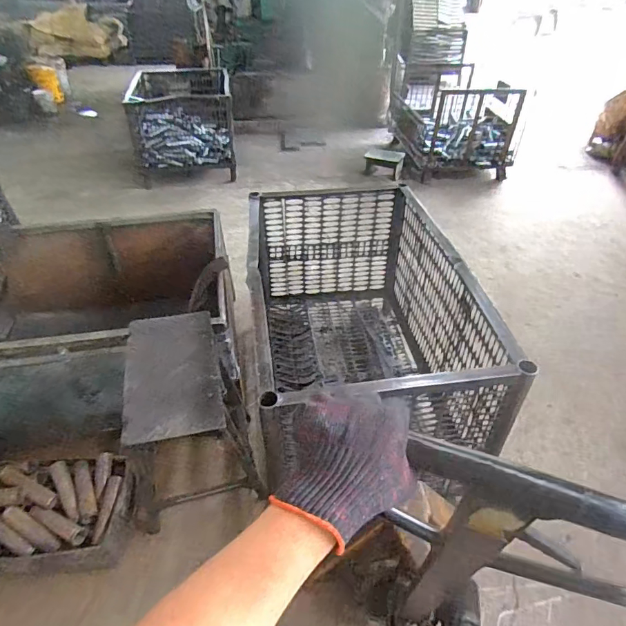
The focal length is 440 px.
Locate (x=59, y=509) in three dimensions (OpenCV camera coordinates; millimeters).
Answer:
(-771, 599, 1329)

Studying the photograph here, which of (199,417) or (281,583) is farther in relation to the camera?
(199,417)

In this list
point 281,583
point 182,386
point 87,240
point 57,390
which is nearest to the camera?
point 281,583

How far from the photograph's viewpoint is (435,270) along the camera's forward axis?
1.650 m

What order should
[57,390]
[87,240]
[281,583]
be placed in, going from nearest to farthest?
[281,583] < [57,390] < [87,240]

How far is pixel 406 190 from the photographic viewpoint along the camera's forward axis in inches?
70.30

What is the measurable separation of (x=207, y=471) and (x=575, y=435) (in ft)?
4.483

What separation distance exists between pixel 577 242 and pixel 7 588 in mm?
2833

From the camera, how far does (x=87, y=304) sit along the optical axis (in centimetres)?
209.5

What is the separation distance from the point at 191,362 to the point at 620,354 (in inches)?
74.28

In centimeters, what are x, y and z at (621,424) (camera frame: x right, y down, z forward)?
(120.8, 43.7, 171.8)

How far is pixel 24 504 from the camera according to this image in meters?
1.264

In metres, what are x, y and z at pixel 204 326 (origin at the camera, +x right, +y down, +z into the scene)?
(-0.310, 0.039, 1.257)

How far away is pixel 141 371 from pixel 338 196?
1.094 metres

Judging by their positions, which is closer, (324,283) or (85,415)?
(85,415)

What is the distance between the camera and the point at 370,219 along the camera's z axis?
6.311ft

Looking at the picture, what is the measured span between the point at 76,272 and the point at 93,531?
1179mm

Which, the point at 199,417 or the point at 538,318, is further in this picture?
the point at 538,318

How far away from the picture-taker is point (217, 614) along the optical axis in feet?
0.984

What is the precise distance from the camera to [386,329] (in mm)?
2005

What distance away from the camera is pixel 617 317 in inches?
84.03

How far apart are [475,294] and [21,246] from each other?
1.769 m

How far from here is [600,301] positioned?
2233 millimetres
